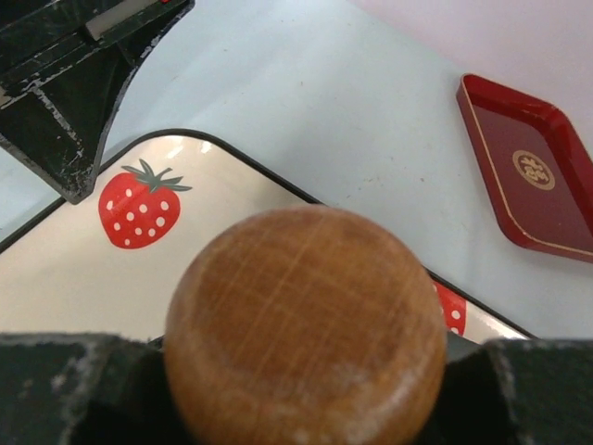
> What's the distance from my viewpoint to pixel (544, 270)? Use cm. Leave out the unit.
34.4
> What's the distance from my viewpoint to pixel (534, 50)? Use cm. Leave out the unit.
47.2
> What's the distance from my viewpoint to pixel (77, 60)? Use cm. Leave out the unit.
15.4
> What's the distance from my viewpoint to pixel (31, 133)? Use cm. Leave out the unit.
17.3
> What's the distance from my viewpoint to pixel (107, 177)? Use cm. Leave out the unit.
25.5
